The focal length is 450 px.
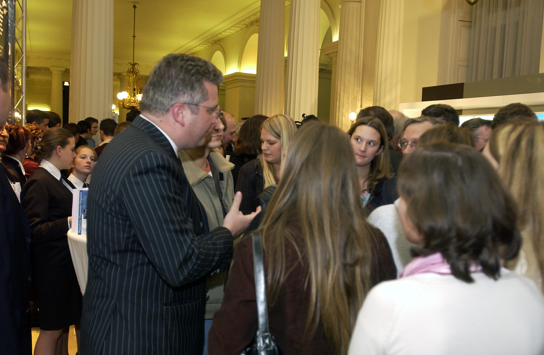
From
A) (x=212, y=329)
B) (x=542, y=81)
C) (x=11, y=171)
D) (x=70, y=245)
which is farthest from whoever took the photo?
(x=542, y=81)

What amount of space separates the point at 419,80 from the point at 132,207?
951cm

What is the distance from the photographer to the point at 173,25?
16.8 meters

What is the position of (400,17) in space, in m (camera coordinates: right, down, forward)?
(2.65, -3.28, 9.34)

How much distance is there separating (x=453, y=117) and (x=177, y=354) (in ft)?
9.79

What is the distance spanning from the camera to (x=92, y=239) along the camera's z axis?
5.20 feet

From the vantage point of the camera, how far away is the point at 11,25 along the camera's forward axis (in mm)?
4610

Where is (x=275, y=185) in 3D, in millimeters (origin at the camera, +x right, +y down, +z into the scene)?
(16, 36, 1948)

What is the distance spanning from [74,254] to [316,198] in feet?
6.17

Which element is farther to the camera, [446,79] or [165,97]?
[446,79]

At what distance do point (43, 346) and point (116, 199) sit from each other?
2016 mm

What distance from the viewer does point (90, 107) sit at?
289 inches

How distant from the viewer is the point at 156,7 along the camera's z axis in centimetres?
1467

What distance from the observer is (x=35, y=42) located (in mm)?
20019

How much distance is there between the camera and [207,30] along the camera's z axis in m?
17.5

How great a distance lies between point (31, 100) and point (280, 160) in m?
27.9

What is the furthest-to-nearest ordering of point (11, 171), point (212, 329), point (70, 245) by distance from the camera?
point (11, 171) > point (70, 245) > point (212, 329)

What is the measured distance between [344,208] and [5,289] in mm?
1147

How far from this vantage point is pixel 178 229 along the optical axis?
1.44 metres

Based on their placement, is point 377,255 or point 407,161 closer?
point 407,161

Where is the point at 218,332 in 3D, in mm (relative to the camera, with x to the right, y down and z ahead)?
(-153, 440, 1276)

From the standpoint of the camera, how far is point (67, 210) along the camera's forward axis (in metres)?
3.00

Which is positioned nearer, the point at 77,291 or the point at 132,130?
the point at 132,130
